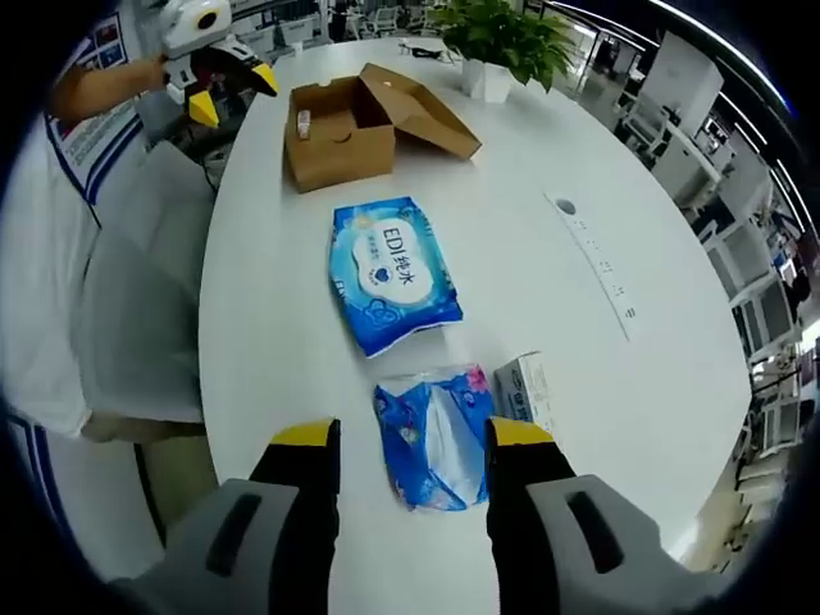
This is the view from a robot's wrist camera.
The blue wipes pack located at column 388, row 272 is roughly 0.118 m across.
From the viewpoint of this photo, the box located at column 356, row 112 is 0.491 m away.
